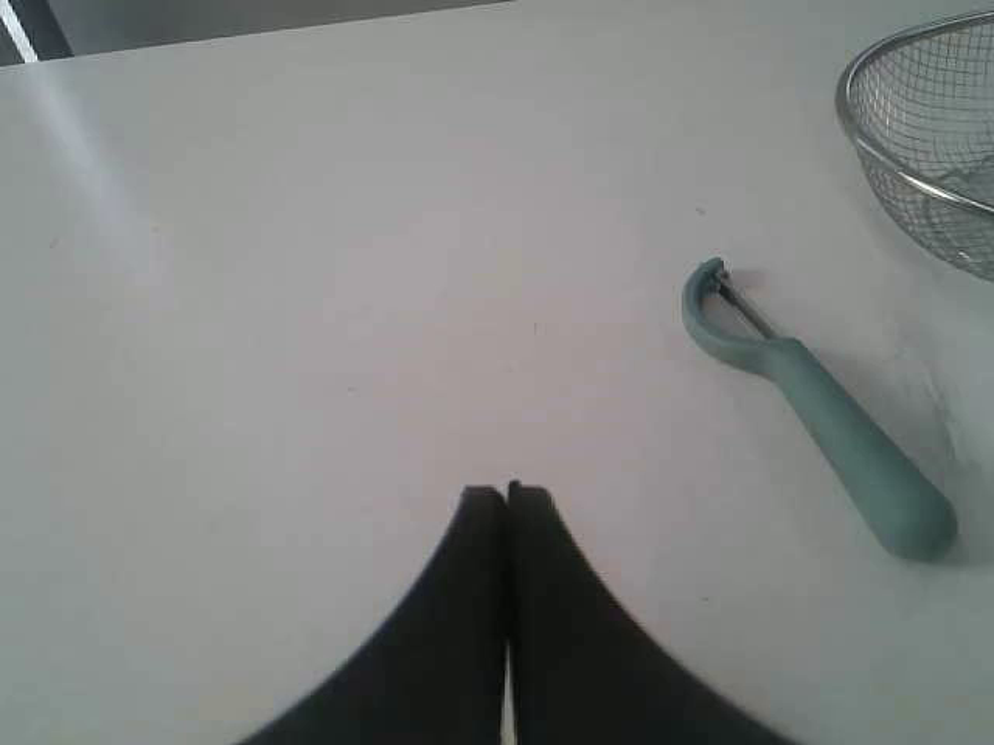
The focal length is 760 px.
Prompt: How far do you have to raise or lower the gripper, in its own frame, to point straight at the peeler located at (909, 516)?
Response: Down: 66 mm.

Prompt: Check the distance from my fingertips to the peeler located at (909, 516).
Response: 181 mm.

